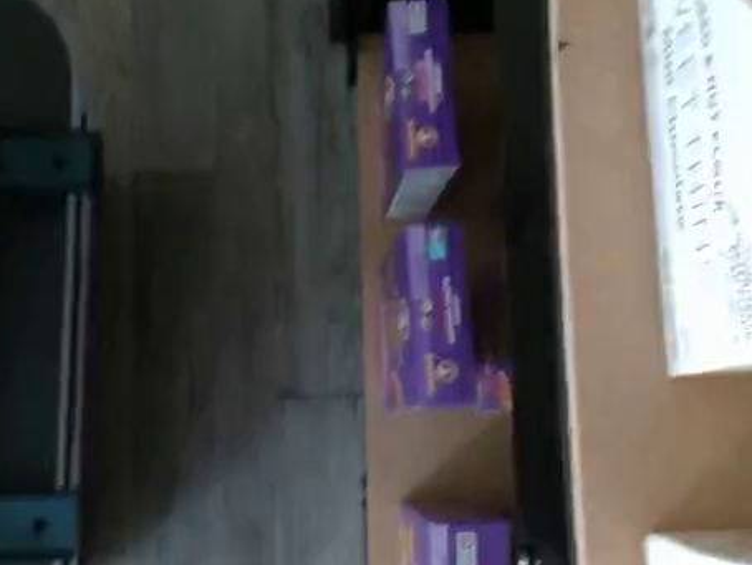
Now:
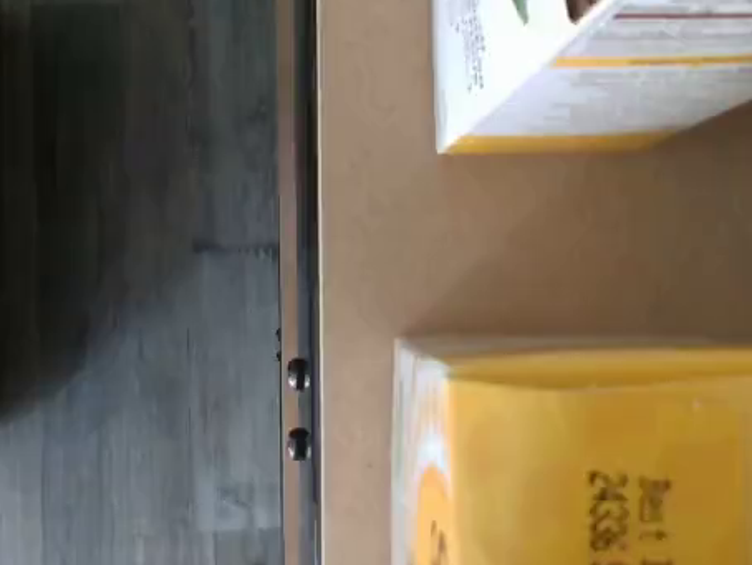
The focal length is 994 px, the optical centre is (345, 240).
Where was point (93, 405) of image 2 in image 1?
[182, 553]
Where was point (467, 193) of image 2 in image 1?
[698, 409]
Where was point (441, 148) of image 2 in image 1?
[676, 372]
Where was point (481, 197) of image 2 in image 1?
[709, 413]
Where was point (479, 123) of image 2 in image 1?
[746, 365]
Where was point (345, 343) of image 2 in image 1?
[604, 540]
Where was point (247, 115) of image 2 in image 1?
[329, 269]
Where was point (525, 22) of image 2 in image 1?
out of view
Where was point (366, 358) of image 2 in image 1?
[623, 553]
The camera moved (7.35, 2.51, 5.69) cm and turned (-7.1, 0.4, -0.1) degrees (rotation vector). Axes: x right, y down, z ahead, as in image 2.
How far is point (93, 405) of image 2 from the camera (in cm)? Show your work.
Match in image 1: (182, 553)
Lens distortion: small
Corrected for the turn = (182, 553) rotated by (7.1, -0.4, 0.1) degrees = (179, 422)
Parallax in x = 179 − 93 = 86 px
Pixels from centre = 179 − 345 = -166 px
Depth = (focal length × move right − pixels from centre × move ahead) / parallax = (994 × 7.35 − (-166) × 5.69) / 86 = (7305.9 − (-944.54)) / 86 = 8250.44 / 86 = 95.9 cm
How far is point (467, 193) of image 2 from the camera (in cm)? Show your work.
Match in image 1: (698, 409)
Lens distortion: small
Corrected for the turn = (698, 409) rotated by (7.1, -0.4, 0.1) degrees = (685, 285)
Parallax in x = 685 − 467 = 218 px
Pixels from centre = 685 − 345 = 340 px
Depth = (focal length × move right − pixels from centre × move ahead) / parallax = (994 × 7.35 − 340 × 5.69) / 218 = (7305.9 − 1934.6) / 218 = 5371.3 / 218 = 24.6 cm
